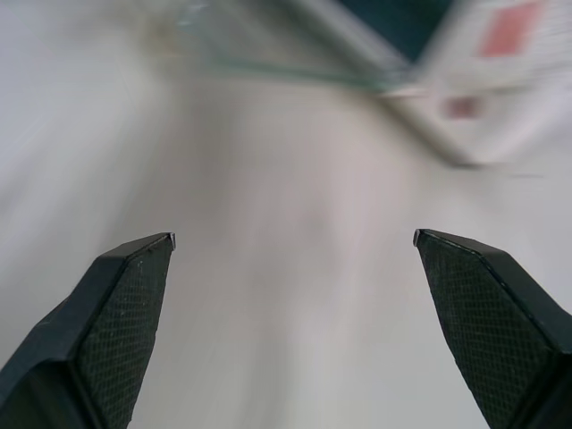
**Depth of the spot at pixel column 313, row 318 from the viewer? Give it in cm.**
15.1 cm

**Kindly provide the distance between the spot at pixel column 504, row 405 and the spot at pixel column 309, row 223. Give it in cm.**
12.6 cm

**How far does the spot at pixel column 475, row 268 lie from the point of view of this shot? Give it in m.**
0.074 m

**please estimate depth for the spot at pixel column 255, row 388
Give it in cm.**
13.0 cm

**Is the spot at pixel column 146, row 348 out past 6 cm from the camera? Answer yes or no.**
yes

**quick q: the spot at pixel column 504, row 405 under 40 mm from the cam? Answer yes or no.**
no

